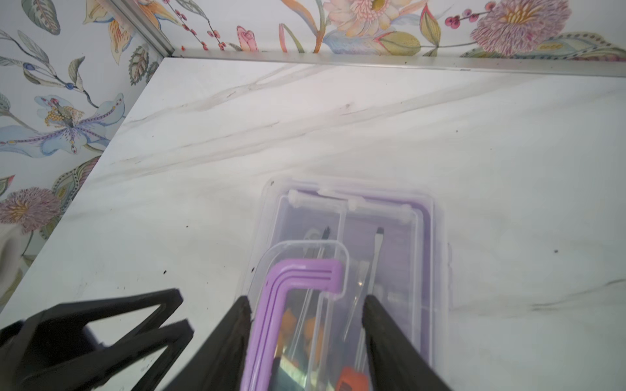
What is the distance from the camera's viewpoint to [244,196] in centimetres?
34.1

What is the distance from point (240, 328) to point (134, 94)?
0.692m

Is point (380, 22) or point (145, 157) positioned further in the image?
point (145, 157)

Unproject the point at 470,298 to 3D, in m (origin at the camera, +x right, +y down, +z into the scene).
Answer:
(0.167, 0.108, 0.220)

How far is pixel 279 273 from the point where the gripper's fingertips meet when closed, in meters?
0.068

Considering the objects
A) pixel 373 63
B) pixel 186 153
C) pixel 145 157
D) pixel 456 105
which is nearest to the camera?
pixel 456 105

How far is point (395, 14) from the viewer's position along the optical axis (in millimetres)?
324

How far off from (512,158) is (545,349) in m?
0.178

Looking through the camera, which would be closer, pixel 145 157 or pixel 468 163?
pixel 468 163

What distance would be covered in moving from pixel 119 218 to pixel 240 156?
9.96 inches

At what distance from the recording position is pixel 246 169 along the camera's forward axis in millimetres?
359

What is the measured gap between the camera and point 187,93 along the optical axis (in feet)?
1.563

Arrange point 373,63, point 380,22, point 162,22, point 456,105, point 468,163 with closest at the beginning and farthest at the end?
point 468,163 < point 456,105 < point 380,22 < point 373,63 < point 162,22

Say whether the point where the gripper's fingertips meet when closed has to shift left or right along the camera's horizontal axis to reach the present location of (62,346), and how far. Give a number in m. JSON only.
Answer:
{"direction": "left", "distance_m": 0.165}

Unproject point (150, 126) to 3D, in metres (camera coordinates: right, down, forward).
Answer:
(-0.333, -0.117, 0.472)

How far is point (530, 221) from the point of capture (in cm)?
22.8

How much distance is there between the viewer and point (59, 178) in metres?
0.477

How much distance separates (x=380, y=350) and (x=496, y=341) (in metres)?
0.218

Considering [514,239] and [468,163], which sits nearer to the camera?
[514,239]

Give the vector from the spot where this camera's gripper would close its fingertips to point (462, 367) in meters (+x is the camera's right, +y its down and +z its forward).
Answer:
(0.148, 0.109, 0.110)

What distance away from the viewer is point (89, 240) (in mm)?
402

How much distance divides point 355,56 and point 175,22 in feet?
1.404

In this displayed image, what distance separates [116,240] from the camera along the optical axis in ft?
1.260

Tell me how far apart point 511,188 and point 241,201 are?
34.3 cm

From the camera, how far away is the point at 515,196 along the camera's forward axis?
24.0cm

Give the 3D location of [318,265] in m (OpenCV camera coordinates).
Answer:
(0.009, 0.053, 0.154)

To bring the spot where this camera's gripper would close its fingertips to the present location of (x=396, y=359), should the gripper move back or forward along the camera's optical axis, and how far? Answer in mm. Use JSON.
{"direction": "back", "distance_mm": 32}
